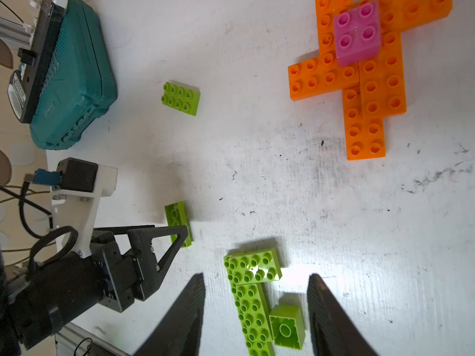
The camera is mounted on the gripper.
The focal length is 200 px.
Query: How much should the claw move across and up or down to aim at the pink square brick near column 356, row 33? Report lengths in cm.
Result: right 8.1, up 11.1
Query: Would moving the gripper 30 centimetres in its pointing direction leave it still before the pink square brick near column 356, row 33? Write 1 for yes and 0 for no.
Result: 0
